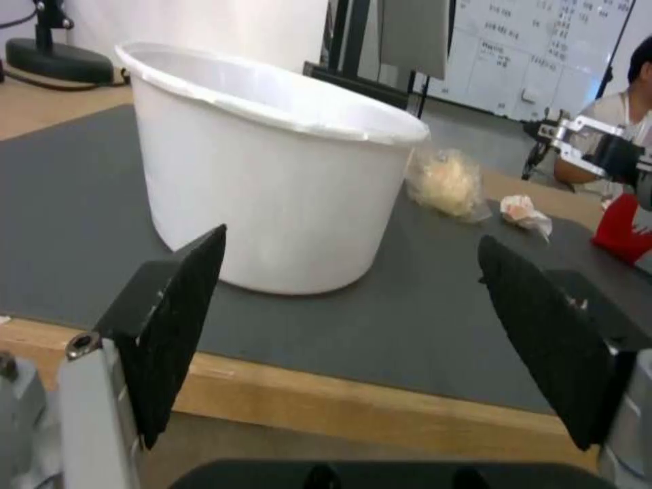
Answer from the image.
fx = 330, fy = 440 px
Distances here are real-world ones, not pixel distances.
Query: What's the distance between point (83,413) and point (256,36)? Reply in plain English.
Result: They're about 77.5 centimeters apart.
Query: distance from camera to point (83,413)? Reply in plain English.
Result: Close to 6.2 centimeters.
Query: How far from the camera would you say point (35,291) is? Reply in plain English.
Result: Maybe 17.4 centimeters.
